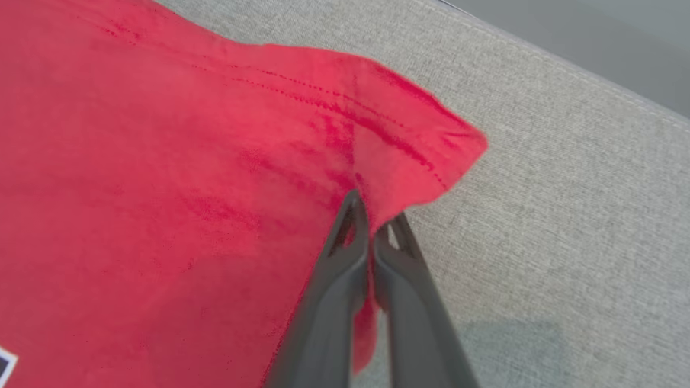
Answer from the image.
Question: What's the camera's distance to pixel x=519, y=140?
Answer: 156 millimeters

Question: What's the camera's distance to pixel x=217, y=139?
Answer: 140 millimeters

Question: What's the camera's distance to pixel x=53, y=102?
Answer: 140 millimeters

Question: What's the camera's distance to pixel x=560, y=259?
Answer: 149 millimeters

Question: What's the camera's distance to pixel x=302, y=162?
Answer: 140 millimeters

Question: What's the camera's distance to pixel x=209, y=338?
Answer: 131 millimeters

